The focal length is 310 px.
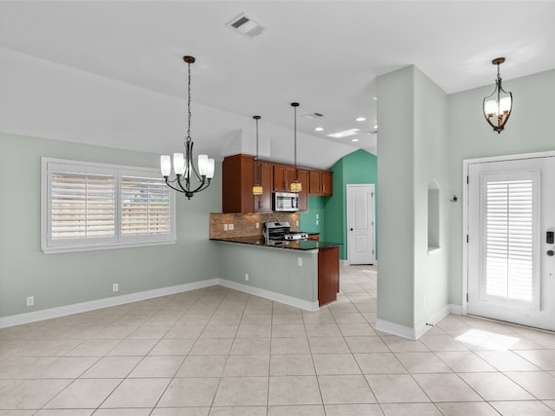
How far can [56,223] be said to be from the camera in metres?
4.53

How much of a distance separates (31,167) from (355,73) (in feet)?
14.6

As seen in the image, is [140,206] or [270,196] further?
[270,196]

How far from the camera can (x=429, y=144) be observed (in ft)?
12.7

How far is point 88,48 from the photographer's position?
317 centimetres

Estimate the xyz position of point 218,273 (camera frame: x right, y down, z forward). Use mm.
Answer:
(-1194, 1343, 6445)

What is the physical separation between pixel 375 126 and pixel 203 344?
15.8 feet

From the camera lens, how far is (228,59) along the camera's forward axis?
11.1ft

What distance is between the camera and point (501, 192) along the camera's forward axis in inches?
156

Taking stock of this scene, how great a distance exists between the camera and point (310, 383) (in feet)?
8.92

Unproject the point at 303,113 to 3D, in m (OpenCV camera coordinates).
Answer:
(0.45, -1.59, 5.20)

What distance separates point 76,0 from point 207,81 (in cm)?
161

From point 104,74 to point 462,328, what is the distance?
17.6 feet

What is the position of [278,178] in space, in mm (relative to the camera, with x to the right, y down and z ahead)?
(31, -664, 7040)

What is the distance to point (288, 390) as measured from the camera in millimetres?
2627

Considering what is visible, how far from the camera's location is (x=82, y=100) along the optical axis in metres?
4.07

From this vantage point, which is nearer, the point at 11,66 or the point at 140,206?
the point at 11,66

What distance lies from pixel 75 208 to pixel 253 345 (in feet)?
10.9

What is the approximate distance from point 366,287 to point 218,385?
389 cm

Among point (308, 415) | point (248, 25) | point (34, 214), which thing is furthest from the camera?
point (34, 214)

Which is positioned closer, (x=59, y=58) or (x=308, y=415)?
(x=308, y=415)

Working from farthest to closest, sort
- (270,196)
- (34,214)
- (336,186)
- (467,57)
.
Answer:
(336,186)
(270,196)
(34,214)
(467,57)

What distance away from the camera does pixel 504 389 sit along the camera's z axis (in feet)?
8.36
